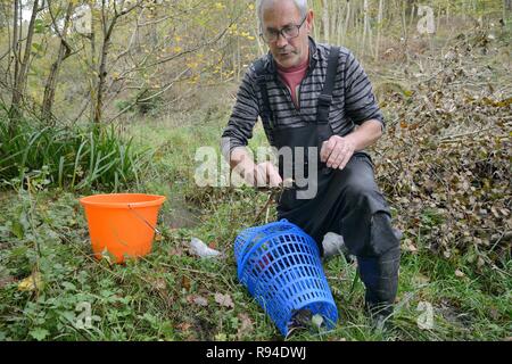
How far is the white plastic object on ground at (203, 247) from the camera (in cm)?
279.5
